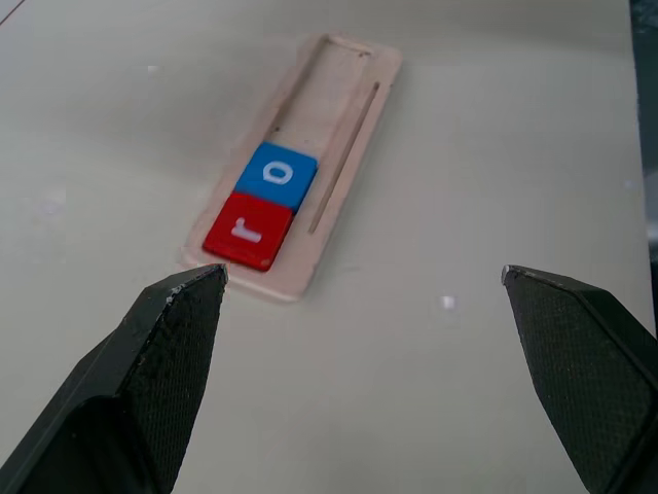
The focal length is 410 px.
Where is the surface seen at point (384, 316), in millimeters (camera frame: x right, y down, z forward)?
(24, 30, 174)

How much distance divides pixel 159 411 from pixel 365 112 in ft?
0.619

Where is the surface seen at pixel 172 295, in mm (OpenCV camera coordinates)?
(-28, 9, 73)

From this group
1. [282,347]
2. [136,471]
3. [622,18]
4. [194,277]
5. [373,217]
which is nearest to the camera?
[136,471]

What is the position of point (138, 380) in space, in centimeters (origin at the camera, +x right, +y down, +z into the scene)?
(-2.8, 2.0, 6.0)

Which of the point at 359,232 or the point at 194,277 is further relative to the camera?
the point at 359,232

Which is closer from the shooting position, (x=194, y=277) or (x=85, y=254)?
(x=194, y=277)

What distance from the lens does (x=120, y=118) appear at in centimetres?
20.3

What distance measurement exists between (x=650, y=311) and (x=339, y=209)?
0.148 metres

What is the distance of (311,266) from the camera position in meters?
0.181

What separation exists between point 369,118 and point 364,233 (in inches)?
2.67

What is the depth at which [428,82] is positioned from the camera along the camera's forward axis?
233 mm

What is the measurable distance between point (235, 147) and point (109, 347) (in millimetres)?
154

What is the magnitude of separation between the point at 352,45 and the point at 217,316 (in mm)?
203

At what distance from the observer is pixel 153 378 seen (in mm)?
64

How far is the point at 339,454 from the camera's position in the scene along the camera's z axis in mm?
139

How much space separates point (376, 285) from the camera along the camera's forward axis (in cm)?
18.0

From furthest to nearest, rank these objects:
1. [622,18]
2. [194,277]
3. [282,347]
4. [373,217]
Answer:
[622,18] → [373,217] → [282,347] → [194,277]

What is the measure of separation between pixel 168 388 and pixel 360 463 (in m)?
0.095

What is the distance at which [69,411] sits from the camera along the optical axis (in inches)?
2.11

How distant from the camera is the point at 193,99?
212 millimetres

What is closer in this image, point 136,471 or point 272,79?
point 136,471

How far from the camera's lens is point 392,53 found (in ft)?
0.783
